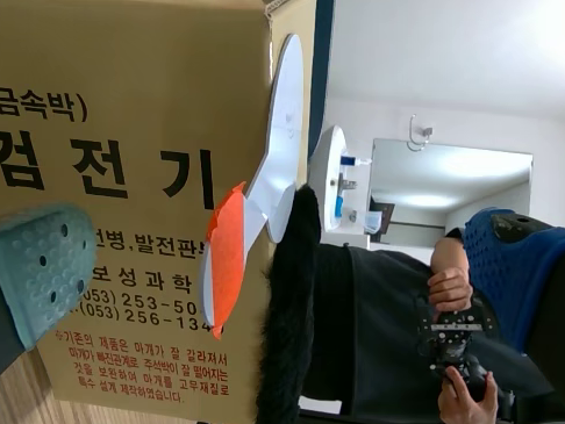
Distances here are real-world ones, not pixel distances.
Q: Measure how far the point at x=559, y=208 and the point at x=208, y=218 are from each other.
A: Approximately 277.3 centimeters
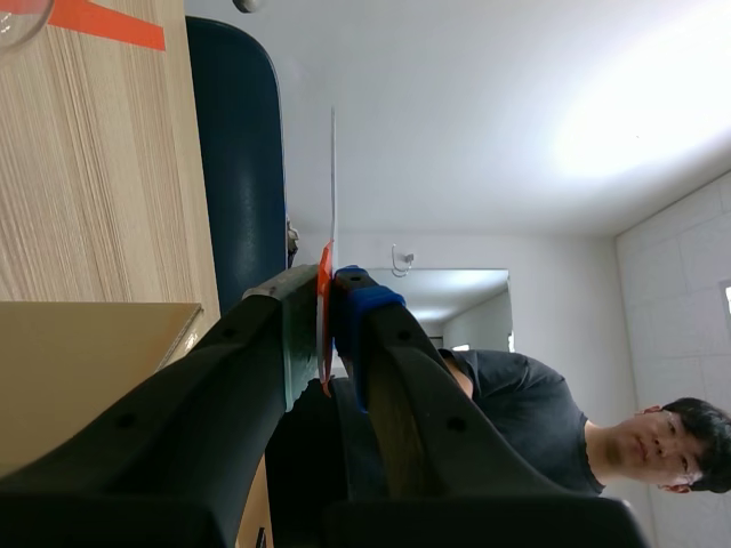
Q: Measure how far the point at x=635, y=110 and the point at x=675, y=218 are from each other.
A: Approximately 99.0 centimeters
